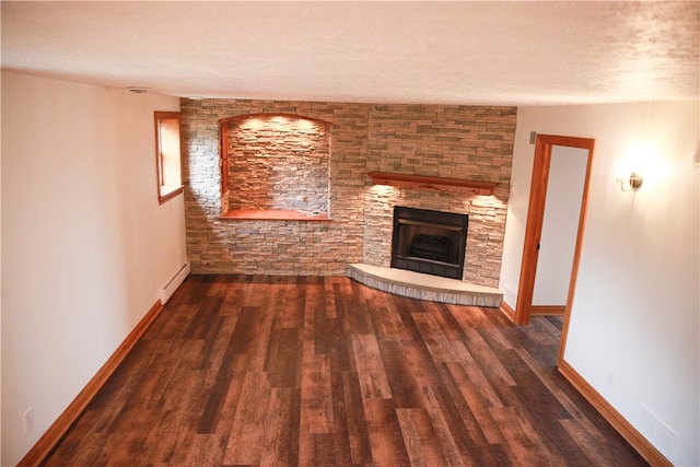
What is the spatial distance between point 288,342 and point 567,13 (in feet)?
13.9

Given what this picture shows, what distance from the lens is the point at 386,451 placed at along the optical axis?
3.14m

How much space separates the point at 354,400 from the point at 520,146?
3360 millimetres

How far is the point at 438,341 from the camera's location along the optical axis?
15.8 feet

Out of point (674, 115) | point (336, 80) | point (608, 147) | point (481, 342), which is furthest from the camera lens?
point (481, 342)

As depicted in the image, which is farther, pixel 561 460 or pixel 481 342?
pixel 481 342

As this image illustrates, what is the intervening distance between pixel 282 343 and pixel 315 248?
2157 mm

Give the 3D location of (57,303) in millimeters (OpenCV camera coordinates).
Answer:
(-1890, 452, 3148)

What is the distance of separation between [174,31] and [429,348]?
4076 mm

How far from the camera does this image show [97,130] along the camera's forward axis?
371 centimetres

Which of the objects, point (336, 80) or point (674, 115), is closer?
point (336, 80)

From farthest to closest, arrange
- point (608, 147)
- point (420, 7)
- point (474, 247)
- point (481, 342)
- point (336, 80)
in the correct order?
point (474, 247), point (481, 342), point (608, 147), point (336, 80), point (420, 7)

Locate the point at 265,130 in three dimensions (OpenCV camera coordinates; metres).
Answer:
(-1.17, -1.42, 6.75)

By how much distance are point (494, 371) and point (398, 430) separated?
1300 mm

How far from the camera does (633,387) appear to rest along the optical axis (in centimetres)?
333

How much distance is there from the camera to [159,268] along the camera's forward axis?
532cm

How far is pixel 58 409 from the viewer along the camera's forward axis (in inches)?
125

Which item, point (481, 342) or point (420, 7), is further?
point (481, 342)

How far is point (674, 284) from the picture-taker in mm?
2967

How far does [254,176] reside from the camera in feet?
22.7

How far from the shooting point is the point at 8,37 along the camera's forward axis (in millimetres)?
1263

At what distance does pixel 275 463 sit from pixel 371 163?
406cm

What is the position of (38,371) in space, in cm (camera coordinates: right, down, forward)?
(-187, 83, 293)
